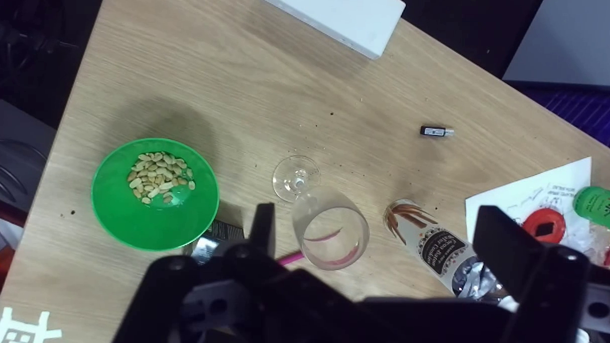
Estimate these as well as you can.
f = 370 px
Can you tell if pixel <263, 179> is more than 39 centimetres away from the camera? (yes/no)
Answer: yes
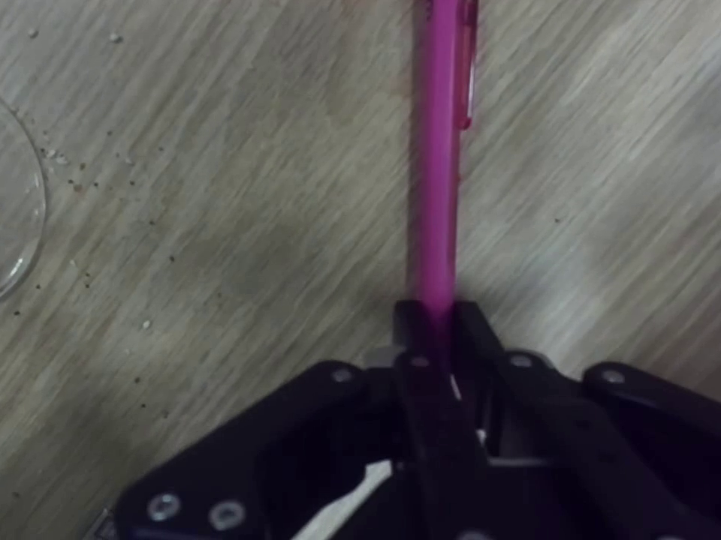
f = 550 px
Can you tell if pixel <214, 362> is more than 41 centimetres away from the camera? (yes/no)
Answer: no
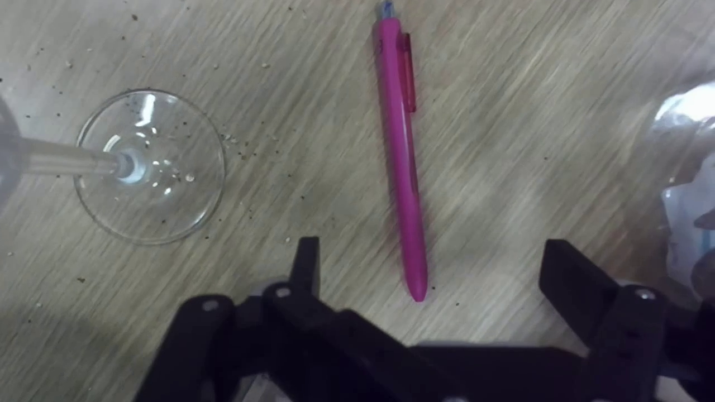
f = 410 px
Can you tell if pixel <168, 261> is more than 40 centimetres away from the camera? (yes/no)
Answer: no
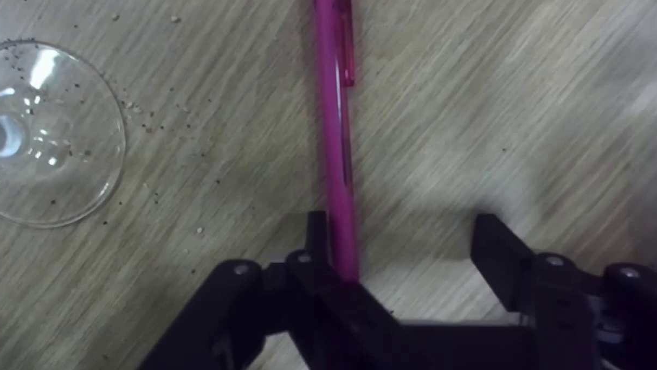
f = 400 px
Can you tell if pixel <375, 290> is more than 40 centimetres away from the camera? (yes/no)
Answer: no
